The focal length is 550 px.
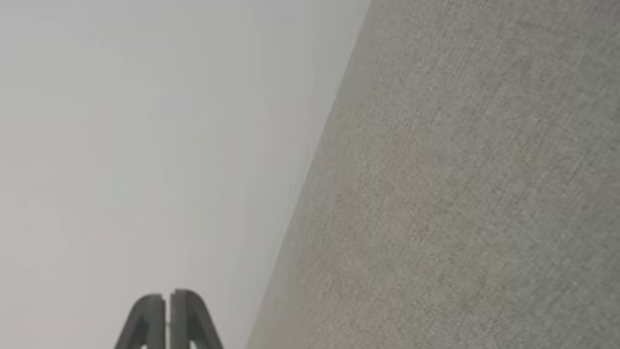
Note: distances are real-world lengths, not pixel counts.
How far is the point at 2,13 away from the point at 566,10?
1.551 feet

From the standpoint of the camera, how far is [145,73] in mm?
566

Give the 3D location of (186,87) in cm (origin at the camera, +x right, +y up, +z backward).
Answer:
(-13.1, 9.4, -58.7)

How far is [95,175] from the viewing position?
22.86 inches

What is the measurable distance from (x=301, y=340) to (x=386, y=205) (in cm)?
12.4

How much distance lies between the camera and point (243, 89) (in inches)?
23.84

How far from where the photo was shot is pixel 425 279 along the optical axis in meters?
0.26

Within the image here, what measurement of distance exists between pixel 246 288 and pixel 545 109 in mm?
540

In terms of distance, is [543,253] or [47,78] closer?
[543,253]

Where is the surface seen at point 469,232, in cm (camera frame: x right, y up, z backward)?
(6.1, -2.4, -24.1)

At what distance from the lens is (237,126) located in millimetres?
620

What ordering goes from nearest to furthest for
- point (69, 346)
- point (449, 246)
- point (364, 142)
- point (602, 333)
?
point (602, 333) → point (449, 246) → point (364, 142) → point (69, 346)

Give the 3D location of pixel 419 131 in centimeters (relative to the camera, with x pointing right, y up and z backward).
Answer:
(5.0, 2.0, -29.2)

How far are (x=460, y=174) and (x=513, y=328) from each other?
70 millimetres

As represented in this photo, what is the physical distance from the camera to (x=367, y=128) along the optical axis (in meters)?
0.35

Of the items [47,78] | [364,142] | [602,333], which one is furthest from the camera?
[47,78]

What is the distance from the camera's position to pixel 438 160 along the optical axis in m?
0.27

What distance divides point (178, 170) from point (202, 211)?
6.1 centimetres

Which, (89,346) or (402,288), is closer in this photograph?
(402,288)

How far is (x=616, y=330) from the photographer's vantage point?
0.586 feet

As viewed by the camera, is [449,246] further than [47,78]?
No

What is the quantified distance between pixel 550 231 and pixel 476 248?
34mm

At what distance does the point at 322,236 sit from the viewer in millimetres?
377
